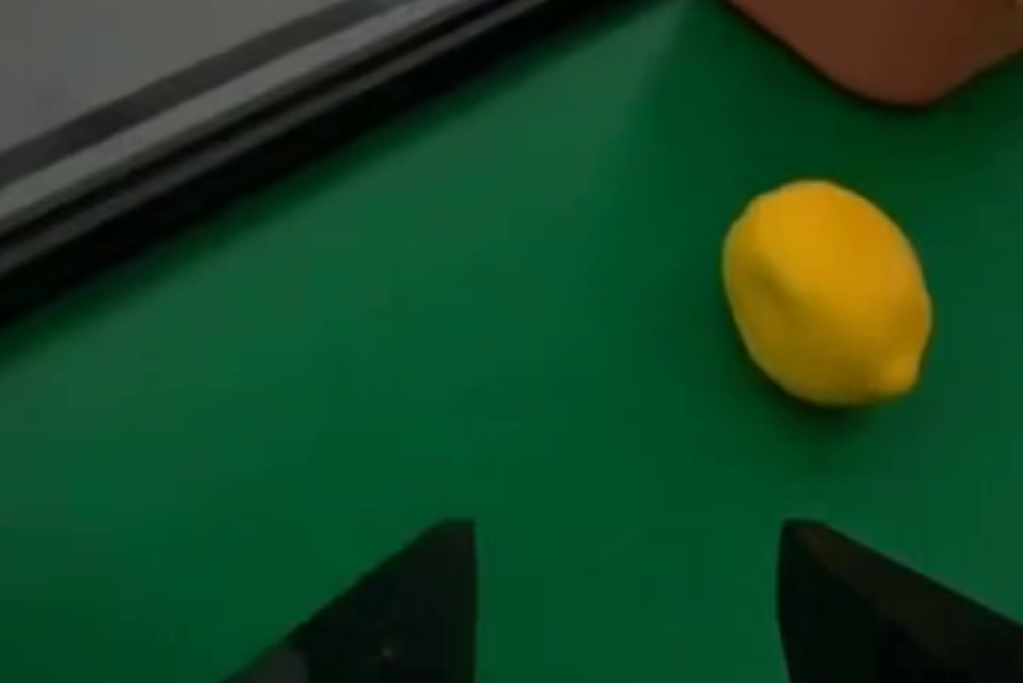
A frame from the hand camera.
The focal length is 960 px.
Question: Is the width of the lemon above 4.1cm? Answer in JSON.
Answer: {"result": true}

Question: For this image, determine the depth of the lemon. I need it in cm. Answer in JSON.
Answer: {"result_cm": 25.5}

